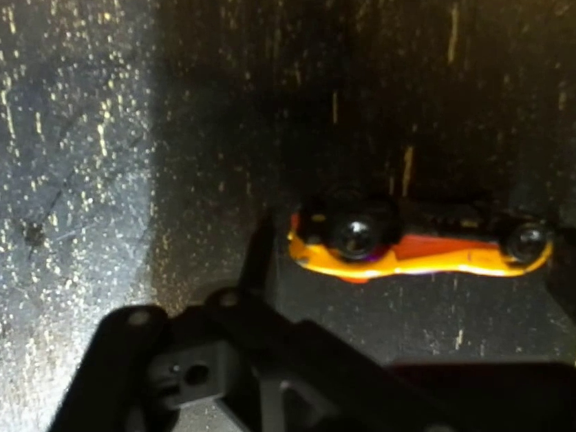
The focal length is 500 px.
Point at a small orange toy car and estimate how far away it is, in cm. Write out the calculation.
Pixel: (363, 238)
Opposite edges: (289, 232), (550, 255)
Span in pixels = √((550 - 289)² + (255 - 232)²) = 262 px
Real span ≈ 7.2 cm
Distance = focal length × real span / span in pixels = 500 × 7.2 / 262 = 13.7 cm
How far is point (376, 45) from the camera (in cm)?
14.1
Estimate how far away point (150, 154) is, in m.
0.15
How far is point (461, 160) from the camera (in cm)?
15.5
